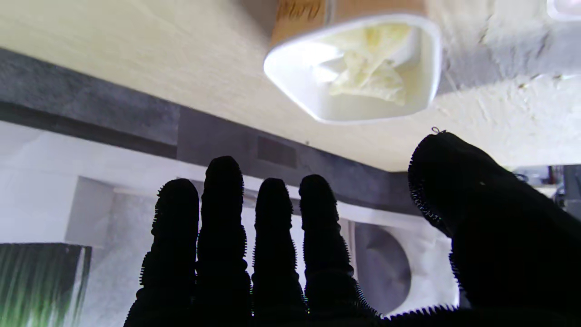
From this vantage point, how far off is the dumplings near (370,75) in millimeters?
268
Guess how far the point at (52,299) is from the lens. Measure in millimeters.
276
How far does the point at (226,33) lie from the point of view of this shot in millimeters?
233
